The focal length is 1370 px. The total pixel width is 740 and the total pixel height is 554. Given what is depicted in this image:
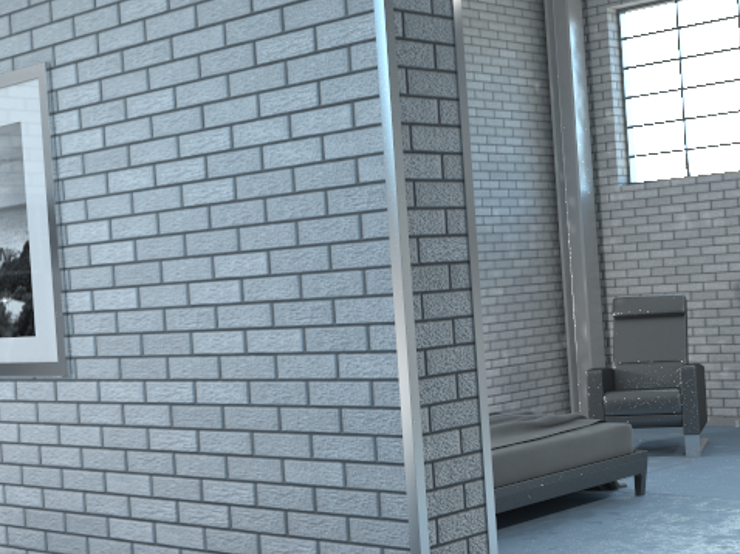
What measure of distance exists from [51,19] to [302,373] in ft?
5.08

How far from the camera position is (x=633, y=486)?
8.25 m

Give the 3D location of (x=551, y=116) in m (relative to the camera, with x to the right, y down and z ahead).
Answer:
(1.53, -1.35, 11.58)

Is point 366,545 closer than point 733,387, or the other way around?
point 366,545

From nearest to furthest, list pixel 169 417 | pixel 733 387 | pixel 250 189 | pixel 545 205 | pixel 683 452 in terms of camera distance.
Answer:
pixel 250 189, pixel 169 417, pixel 683 452, pixel 733 387, pixel 545 205

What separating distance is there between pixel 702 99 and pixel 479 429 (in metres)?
8.13

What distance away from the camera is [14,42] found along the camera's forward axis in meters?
4.57

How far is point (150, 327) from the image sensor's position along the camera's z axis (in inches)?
163

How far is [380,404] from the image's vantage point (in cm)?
351

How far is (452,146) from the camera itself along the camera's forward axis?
3.62m

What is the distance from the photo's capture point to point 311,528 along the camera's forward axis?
3.70 metres

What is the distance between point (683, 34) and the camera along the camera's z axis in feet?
36.9

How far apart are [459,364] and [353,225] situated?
0.46 m

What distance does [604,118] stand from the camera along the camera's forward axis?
11.6m

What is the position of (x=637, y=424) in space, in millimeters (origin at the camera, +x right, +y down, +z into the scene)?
(1845, 1022, 9463)

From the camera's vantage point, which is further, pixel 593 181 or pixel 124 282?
pixel 593 181

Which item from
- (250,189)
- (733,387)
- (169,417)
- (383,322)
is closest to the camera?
(383,322)

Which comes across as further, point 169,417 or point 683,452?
point 683,452

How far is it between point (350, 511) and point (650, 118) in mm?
8481

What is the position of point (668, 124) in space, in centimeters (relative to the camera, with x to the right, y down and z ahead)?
(247, -126, 1139)

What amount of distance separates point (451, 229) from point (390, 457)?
2.01 feet

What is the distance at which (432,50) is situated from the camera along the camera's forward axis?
358cm

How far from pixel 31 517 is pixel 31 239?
0.94 m
